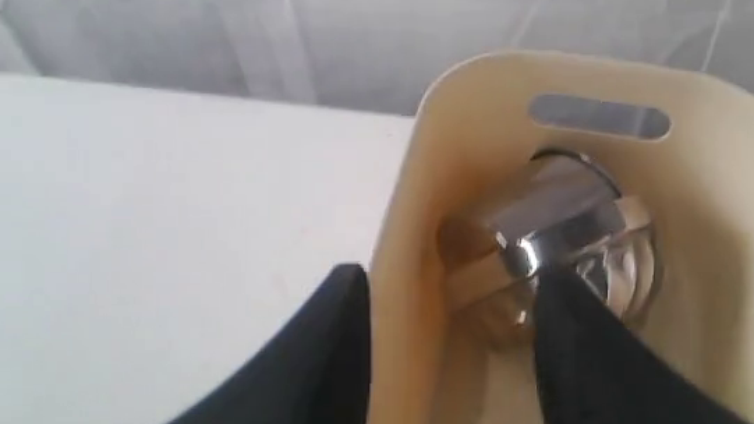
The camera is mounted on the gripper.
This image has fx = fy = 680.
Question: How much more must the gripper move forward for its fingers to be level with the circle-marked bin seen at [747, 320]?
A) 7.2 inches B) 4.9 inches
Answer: A)

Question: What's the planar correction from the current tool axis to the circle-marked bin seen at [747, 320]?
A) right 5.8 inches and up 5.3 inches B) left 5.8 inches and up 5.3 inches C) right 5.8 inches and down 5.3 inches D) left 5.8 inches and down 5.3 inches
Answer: C)

